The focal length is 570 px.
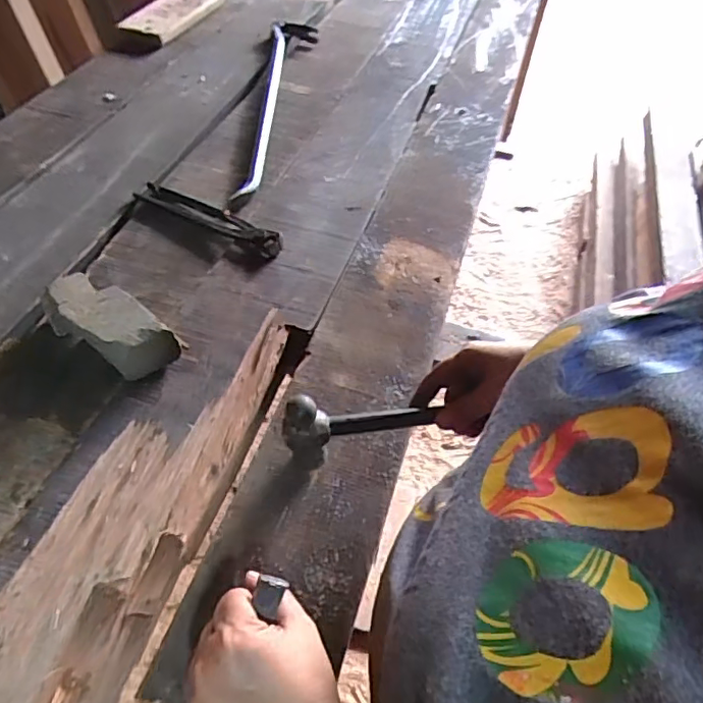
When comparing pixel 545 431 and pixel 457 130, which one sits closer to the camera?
pixel 545 431

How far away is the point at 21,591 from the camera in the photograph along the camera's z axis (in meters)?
0.443

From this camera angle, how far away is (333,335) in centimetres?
63.1

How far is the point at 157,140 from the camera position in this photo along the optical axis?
0.864 metres

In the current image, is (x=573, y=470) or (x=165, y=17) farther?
(x=165, y=17)

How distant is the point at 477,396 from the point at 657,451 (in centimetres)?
26.7

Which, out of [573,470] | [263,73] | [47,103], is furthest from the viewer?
[263,73]

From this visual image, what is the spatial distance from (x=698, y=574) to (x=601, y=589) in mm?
29

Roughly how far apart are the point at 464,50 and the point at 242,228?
2.490 feet

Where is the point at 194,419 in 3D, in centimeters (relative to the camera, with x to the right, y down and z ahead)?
(-15.3, 6.6, 55.6)

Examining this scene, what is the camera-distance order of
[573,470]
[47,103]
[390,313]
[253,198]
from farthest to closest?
[47,103], [253,198], [390,313], [573,470]

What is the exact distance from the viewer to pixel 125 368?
0.556m

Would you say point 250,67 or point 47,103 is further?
point 250,67

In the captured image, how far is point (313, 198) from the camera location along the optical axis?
31.08 inches

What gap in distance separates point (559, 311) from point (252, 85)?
49.69 inches

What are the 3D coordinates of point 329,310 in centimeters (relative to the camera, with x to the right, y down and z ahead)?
(-2.5, -4.7, 65.7)

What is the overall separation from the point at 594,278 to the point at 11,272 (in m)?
1.628

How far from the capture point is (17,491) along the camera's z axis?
489 millimetres

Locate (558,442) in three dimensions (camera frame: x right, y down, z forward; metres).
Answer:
(0.089, 0.039, 0.246)

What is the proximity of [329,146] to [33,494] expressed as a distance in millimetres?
634

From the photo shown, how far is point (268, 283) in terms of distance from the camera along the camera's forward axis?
0.669 metres

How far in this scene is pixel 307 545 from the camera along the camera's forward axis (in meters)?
0.484

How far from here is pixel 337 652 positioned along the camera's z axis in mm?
429
